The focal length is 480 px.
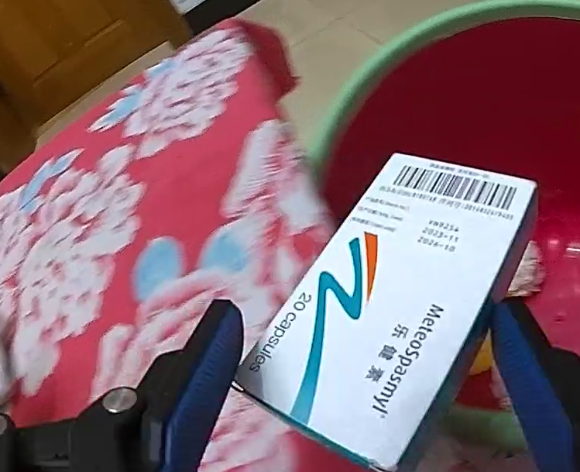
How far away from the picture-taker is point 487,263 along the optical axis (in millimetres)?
111

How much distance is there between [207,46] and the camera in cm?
36.8

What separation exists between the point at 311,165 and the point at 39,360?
196mm

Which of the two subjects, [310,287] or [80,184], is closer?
[310,287]

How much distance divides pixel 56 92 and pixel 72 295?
6.640 ft

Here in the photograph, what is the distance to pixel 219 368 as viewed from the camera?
0.102 m

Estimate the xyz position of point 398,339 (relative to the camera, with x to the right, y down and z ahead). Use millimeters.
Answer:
(25, 25, 109)

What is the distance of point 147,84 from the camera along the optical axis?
377 millimetres

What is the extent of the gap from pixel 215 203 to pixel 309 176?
0.172ft

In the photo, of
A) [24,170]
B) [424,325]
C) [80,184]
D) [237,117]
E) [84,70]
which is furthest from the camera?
[84,70]

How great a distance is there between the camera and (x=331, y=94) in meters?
1.178

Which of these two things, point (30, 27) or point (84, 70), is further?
point (84, 70)

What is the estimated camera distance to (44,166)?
1.274 ft

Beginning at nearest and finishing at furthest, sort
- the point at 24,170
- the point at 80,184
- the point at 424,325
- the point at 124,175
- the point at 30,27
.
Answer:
the point at 424,325 < the point at 124,175 < the point at 80,184 < the point at 24,170 < the point at 30,27

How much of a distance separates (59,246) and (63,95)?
1965 mm

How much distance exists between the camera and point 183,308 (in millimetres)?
216

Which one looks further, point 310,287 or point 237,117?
point 237,117

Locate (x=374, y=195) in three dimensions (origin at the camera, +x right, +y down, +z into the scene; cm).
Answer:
(2.4, -1.2, 13.7)

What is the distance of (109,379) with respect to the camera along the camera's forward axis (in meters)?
0.212

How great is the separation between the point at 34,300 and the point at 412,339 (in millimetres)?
262

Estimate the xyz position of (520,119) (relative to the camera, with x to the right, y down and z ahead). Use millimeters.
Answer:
(160, -80, 297)

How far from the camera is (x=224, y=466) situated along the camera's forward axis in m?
0.163

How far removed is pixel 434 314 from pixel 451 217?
1.13 inches
